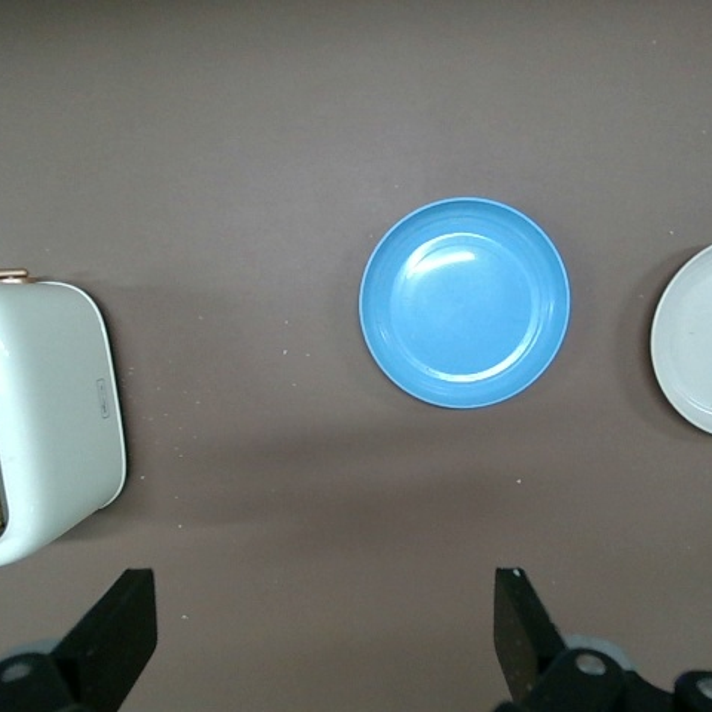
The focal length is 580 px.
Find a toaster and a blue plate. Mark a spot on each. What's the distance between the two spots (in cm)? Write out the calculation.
Toaster: at (21, 337), depth ≈ 43.6 cm
Blue plate: at (466, 285), depth ≈ 55.8 cm
Offset across the image ≈ 36.5 cm
Depth offset = 55.8 − 43.6 = 12.2 cm
Straight-line distance = √(offset across the image² + depth offset²) = √(36.5² + 12.2²) = 38.5 cm
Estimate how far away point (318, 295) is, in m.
0.571
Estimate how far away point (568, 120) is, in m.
0.547
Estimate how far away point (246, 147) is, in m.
0.557
